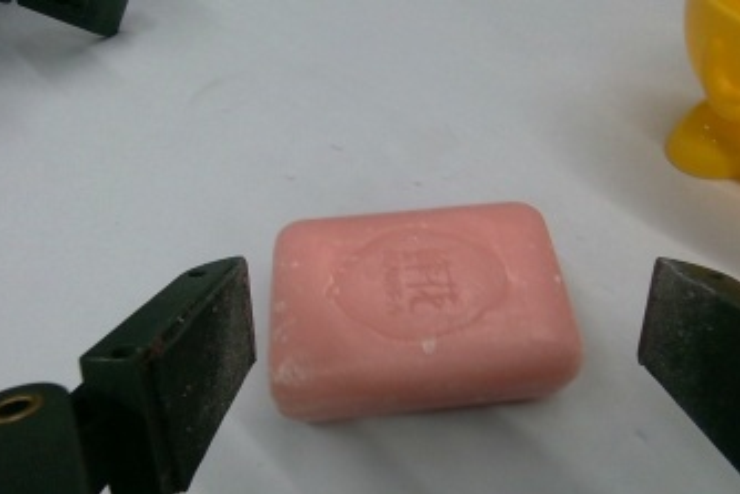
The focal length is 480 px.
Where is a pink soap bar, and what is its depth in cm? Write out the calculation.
Pixel: (422, 315)
Edges: (272, 324), (565, 298)
Apparent size = √((565 - 272)² + (324 - 298)²) = 294 px
Actual size ≈ 7.3 cm
Depth = focal length · actual size / apparent size = 480 · 7.3 / 294 = 11.9 cm
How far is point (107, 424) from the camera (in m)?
0.064
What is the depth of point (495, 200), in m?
0.173
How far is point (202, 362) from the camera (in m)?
0.077
